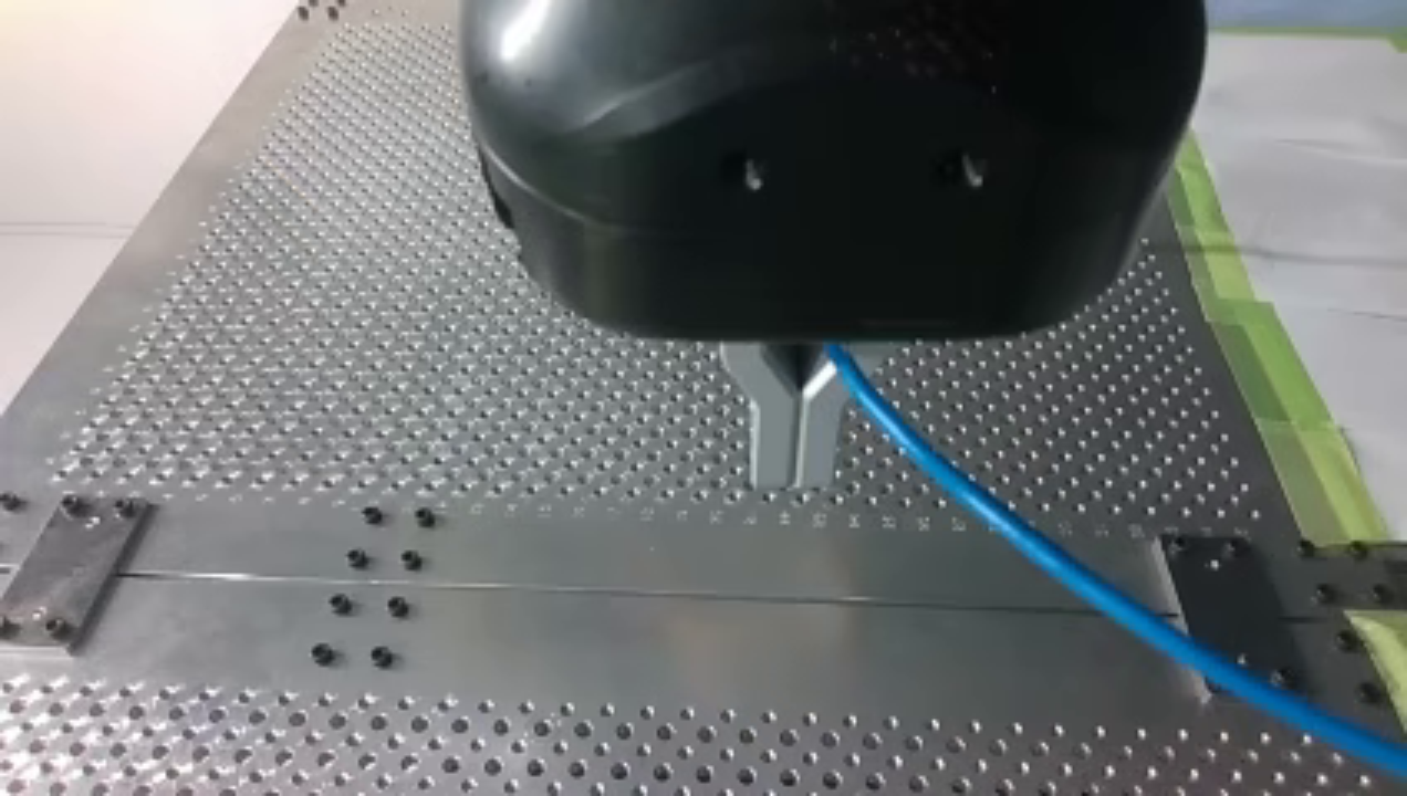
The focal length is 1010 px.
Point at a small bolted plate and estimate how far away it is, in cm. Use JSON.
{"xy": [64, 572], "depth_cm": 54.8}
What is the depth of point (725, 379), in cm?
65.9
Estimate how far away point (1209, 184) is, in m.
0.82
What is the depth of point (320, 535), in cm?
57.1
